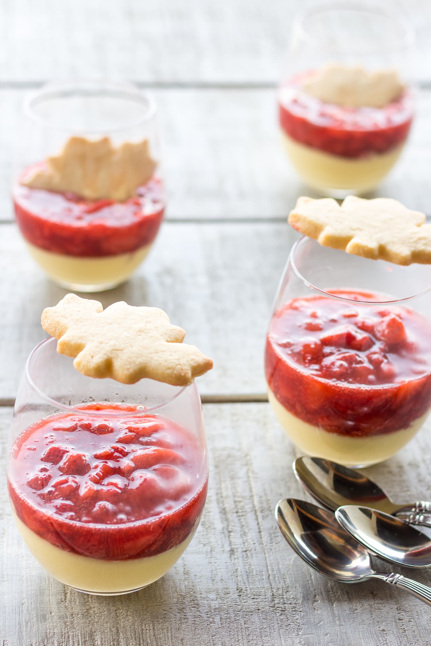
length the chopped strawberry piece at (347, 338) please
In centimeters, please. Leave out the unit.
2.5
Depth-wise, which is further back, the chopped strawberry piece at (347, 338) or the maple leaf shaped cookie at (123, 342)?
chopped strawberry piece
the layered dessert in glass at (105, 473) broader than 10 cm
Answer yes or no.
no
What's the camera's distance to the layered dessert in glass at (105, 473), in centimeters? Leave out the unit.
46.5
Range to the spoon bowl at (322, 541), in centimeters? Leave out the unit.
51.7
